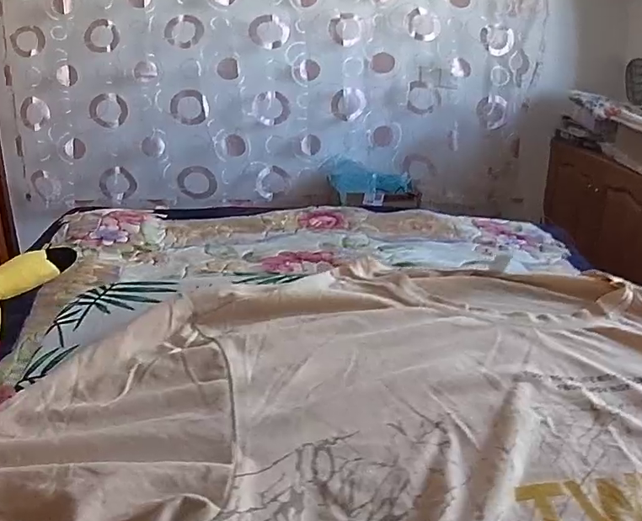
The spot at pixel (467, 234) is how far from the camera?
1.387m, roughly.

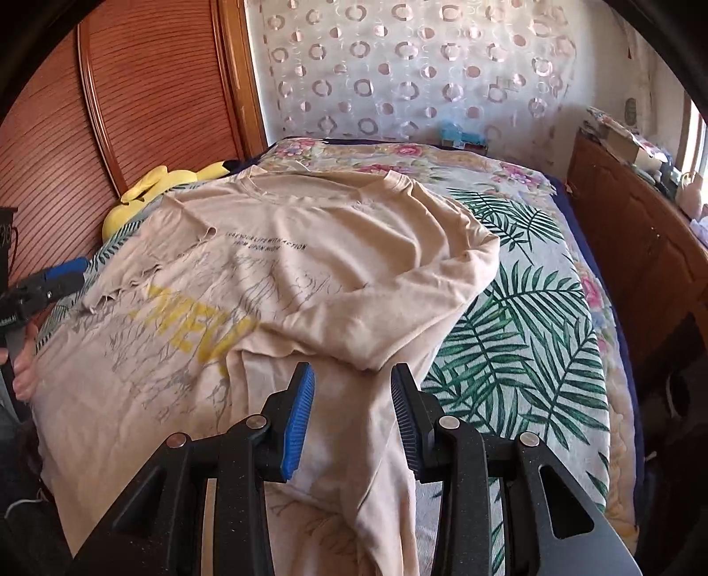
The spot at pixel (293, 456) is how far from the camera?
0.072m, roughly.

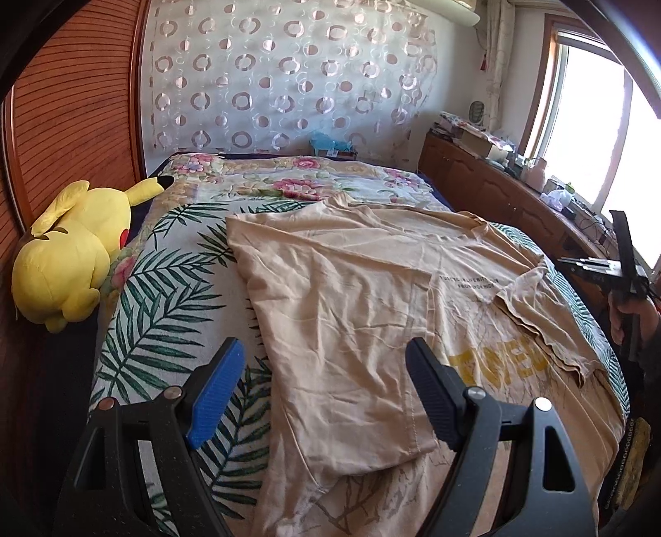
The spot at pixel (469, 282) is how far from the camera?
0.247m, roughly.

